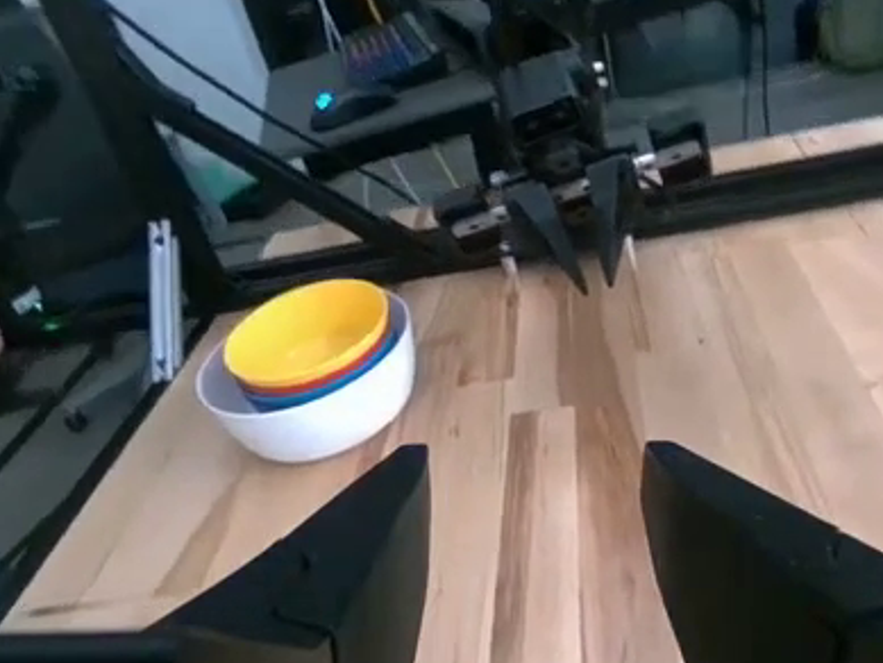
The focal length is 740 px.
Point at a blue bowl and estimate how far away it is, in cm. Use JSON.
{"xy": [268, 403], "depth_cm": 49.0}
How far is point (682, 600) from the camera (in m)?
0.091
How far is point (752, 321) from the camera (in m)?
0.532
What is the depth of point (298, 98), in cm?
115.2
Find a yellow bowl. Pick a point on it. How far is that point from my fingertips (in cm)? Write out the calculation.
Where the fingertips would meet: pixel (556, 470), depth ≈ 10.9 cm
Yellow bowl: pixel (318, 323), depth ≈ 55.6 cm
Ahead = object depth - fingertip depth = 55.6 - 10.9 = 44.7 cm
Right of the fingertips ≈ -13.5 cm
Down from the fingertips ≈ -3.5 cm
Total distance = √(ahead² + right² + down²) = √(44.7² + (-13.5)² + (-3.5)²) = 46.8 cm
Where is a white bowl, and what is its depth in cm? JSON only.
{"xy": [309, 432], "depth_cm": 48.6}
